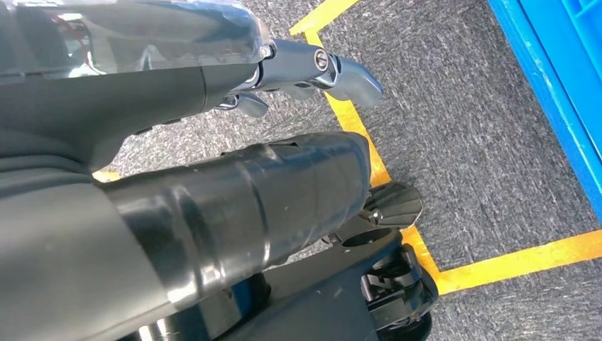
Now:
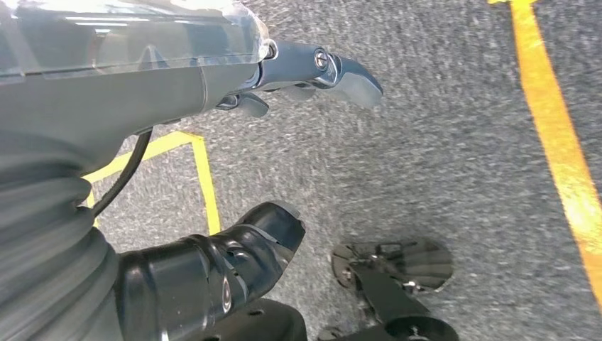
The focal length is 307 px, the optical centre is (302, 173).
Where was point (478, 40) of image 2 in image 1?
[400, 0]
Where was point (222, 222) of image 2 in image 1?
hidden
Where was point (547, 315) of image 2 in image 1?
[505, 233]
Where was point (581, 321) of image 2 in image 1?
[532, 231]
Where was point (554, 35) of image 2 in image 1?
out of view
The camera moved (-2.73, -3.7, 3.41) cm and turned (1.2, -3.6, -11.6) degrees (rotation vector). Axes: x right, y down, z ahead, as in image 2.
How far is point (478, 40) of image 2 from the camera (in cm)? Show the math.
Match in image 1: (400, 0)
Lens distortion: small
Corrected for the turn = (400, 0) rotated by (-1.2, 3.6, 11.6) degrees = (453, 29)
Disparity in x = 453 − 478 = -25 px
Pixels from centre = 453 − 302 = 151 px
Depth = (focal length × move right − pixels from centre × move ahead) ÷ disparity = (307 × (-2.73) − 151 × 3.41) ÷ (-25) = (-838.11 − 514.91) ÷ (-25) = -1353.02 ÷ (-25) = 54.1 cm
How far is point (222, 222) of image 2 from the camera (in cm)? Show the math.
Match in image 1: hidden, so can't triangulate
Depth by eye ≈ 80.7 cm
